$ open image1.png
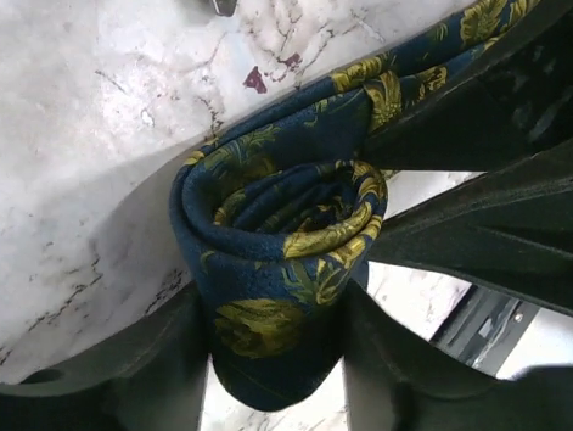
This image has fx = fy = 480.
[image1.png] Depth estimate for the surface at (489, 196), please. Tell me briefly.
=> It's roughly 13.3 centimetres from the lens.
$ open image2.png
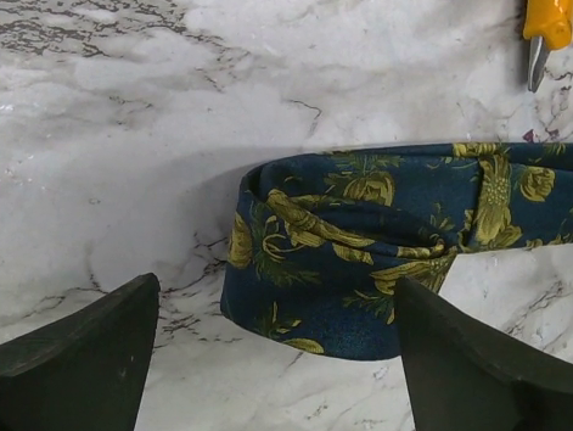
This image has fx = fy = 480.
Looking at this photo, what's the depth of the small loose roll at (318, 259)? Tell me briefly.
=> Approximately 15.4 centimetres.
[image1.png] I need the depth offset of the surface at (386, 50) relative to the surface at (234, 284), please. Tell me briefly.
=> Something like 8.0 centimetres.
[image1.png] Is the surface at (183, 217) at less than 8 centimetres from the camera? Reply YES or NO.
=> NO
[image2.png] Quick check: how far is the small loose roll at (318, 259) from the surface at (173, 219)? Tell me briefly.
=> ~6.3 centimetres
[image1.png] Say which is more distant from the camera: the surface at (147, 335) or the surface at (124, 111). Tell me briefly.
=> the surface at (124, 111)
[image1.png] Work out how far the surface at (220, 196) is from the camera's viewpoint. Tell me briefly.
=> 14.4 centimetres, roughly.
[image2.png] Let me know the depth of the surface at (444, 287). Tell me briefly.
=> 24.2 centimetres.
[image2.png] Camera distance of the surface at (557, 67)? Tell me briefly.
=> 23.4 centimetres from the camera.
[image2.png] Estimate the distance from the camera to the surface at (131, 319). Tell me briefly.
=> It's about 12.5 centimetres away.
